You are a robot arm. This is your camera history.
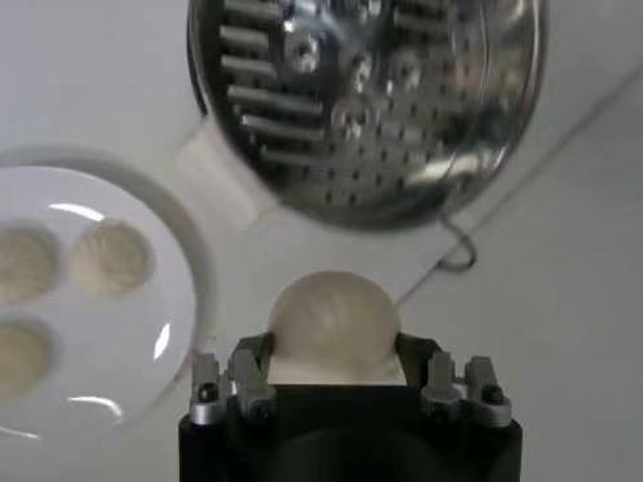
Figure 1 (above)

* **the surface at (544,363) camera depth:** 0.511 metres
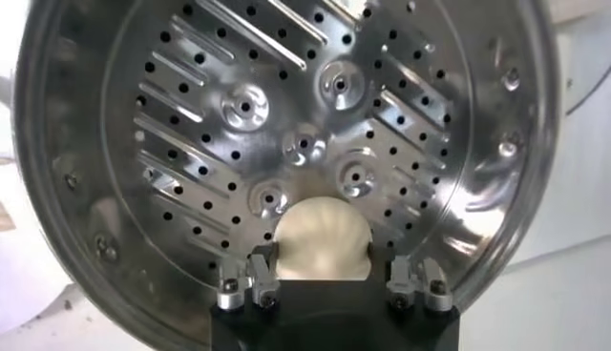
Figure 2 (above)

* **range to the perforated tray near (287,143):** 0.237 metres
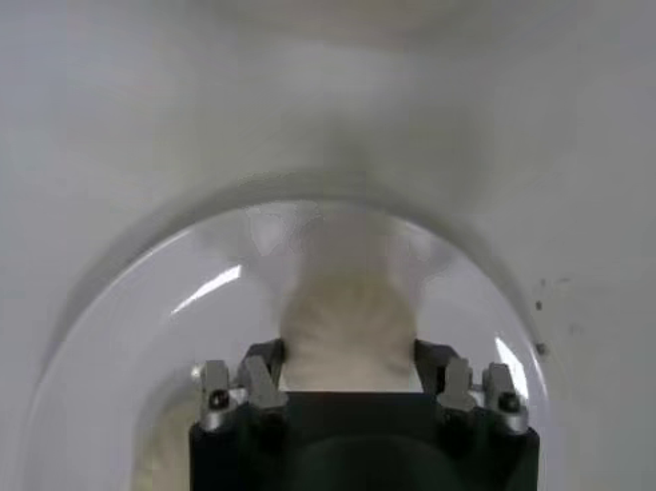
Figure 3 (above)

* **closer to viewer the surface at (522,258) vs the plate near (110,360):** The plate near (110,360)
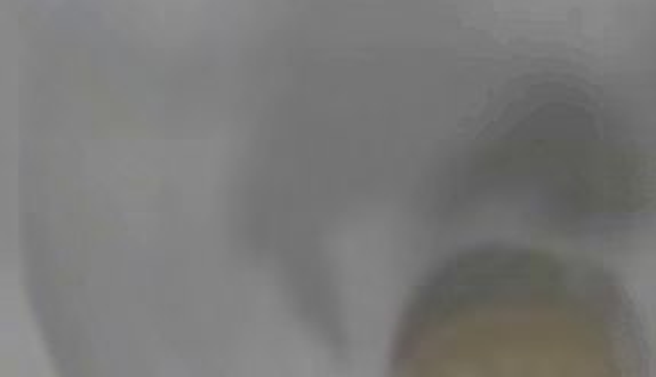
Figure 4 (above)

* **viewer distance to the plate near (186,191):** 0.261 metres
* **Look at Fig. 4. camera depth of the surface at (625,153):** 0.251 metres
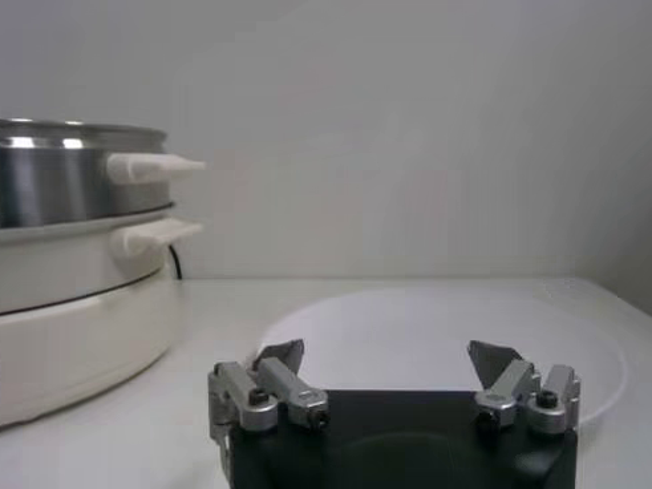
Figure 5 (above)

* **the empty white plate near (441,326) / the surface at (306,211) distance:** 0.313 metres
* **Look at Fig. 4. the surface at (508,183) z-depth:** 0.254 metres
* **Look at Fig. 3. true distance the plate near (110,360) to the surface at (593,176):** 0.368 metres
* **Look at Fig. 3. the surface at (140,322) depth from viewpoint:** 0.274 metres
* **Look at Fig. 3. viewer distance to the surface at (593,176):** 0.334 metres
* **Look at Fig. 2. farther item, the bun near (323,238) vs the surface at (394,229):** The surface at (394,229)
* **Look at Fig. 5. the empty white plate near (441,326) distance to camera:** 0.488 metres
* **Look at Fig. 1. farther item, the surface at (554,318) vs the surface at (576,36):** The surface at (576,36)
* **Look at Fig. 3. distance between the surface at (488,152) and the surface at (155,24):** 0.248 metres
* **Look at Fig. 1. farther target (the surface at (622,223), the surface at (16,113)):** The surface at (622,223)
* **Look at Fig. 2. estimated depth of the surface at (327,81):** 0.229 metres
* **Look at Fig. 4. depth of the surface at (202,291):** 0.260 metres
